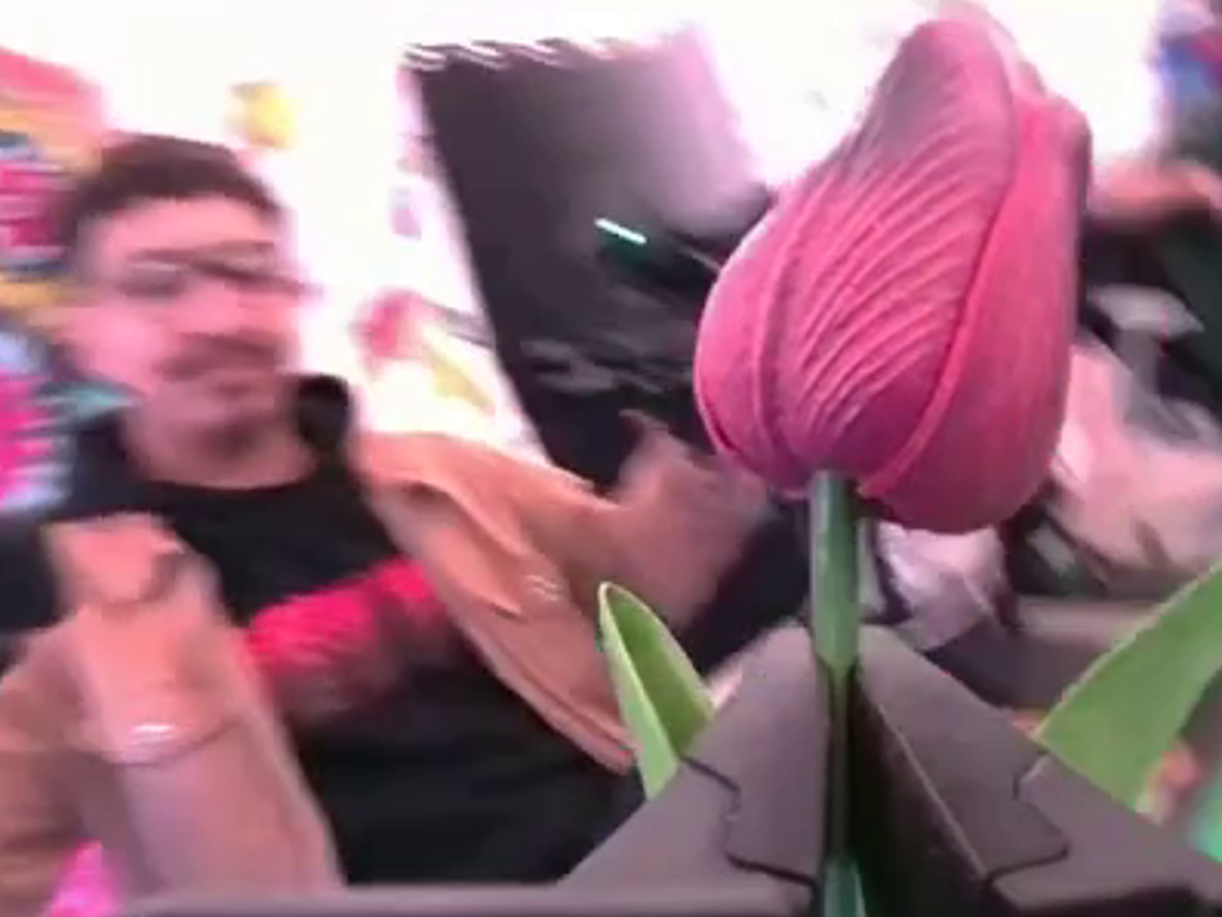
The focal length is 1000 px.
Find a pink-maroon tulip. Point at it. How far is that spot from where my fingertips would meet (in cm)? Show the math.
Where the fingertips would meet: at (809, 681), depth: about 10.9 cm
Pink-maroon tulip: at (884, 336), depth: about 9.2 cm
Ahead = object depth - fingertip depth = 9.2 - 10.9 = -1.7 cm
Right of the fingertips: about 0.5 cm
Down from the fingertips: about -3.5 cm
Total distance = sqrt(ahead^2 + right^2 + down^2) = sqrt((-1.7)^2 + 0.5^2 + (-3.5)^2) = 3.9 cm
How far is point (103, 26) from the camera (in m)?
1.604
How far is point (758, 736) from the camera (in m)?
0.077
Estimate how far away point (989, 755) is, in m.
0.074
